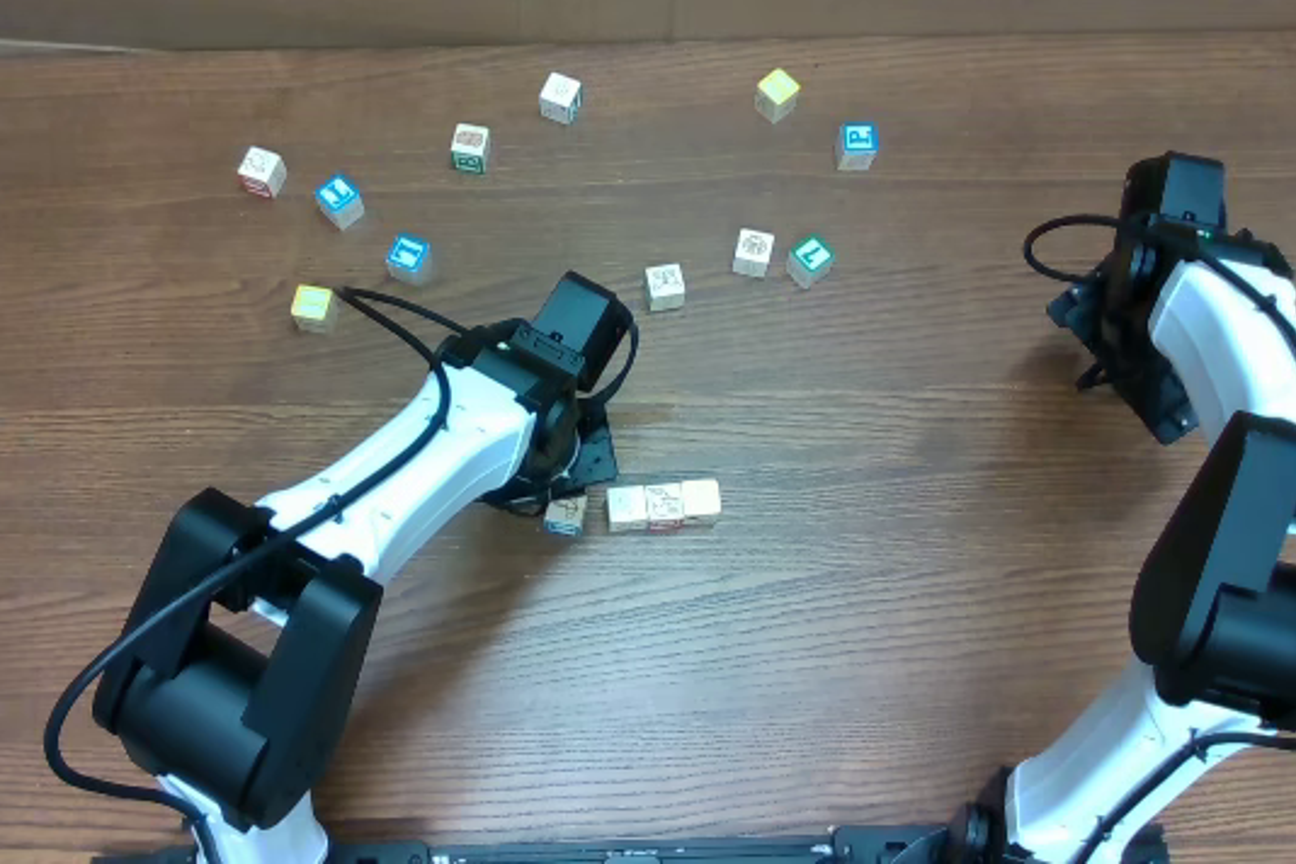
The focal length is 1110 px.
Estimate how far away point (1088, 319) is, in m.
0.842
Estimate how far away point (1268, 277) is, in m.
0.622
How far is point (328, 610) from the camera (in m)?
0.448
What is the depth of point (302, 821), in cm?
62.9
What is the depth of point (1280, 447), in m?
0.477
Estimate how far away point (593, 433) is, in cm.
80.7
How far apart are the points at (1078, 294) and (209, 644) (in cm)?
70.1
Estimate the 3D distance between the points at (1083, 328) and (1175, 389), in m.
0.078
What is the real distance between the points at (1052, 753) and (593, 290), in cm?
39.4
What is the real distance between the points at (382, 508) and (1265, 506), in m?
0.388
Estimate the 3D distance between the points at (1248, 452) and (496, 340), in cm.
38.0
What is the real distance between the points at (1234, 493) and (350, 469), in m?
0.394
